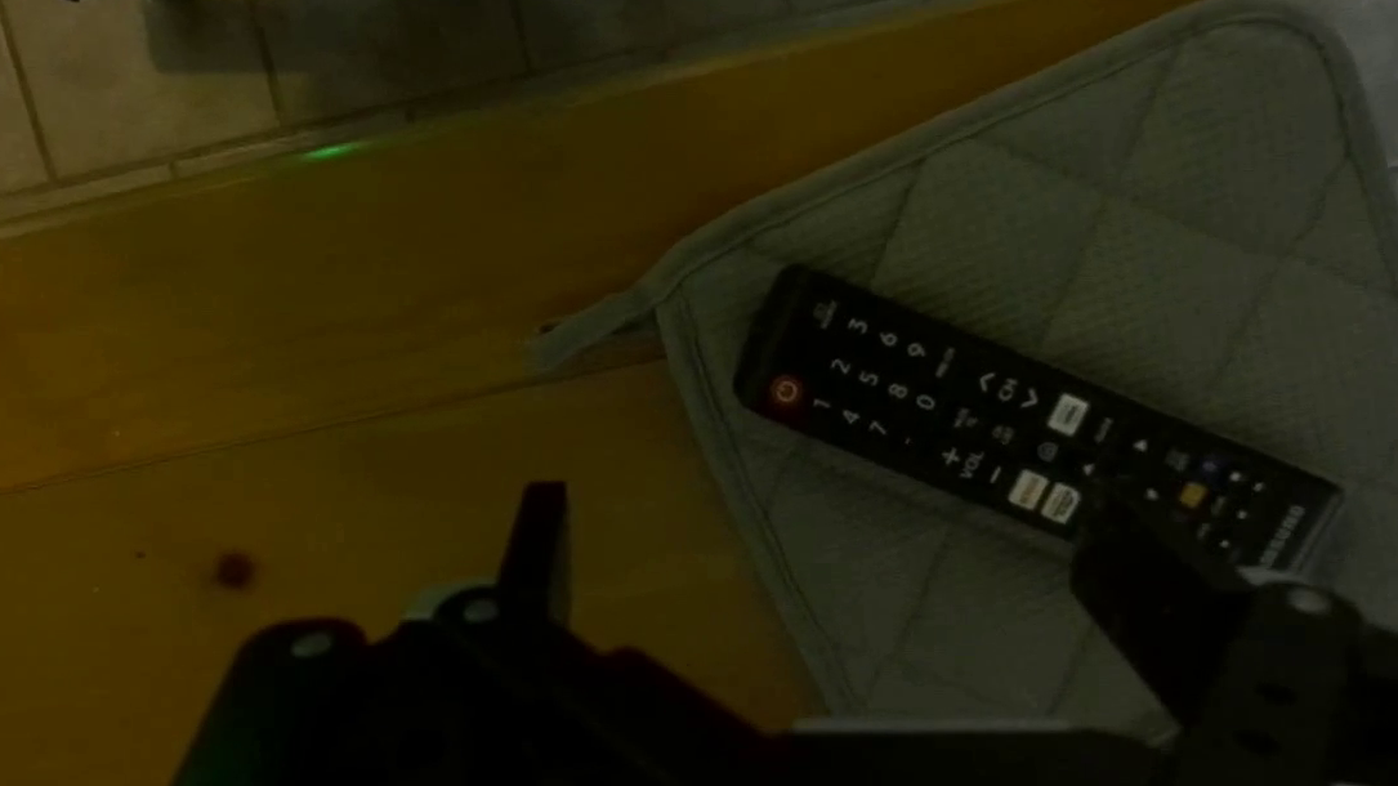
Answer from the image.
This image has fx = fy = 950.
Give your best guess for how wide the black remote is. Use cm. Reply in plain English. 4.4 cm wide.
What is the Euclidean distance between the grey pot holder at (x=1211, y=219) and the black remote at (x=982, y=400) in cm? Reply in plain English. Close to 9.2 cm.
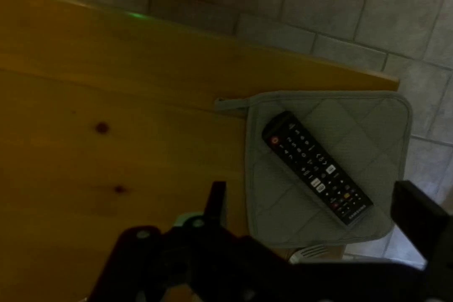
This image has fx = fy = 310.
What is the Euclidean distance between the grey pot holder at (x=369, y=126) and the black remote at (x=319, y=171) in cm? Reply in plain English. Close to 9.2 cm.
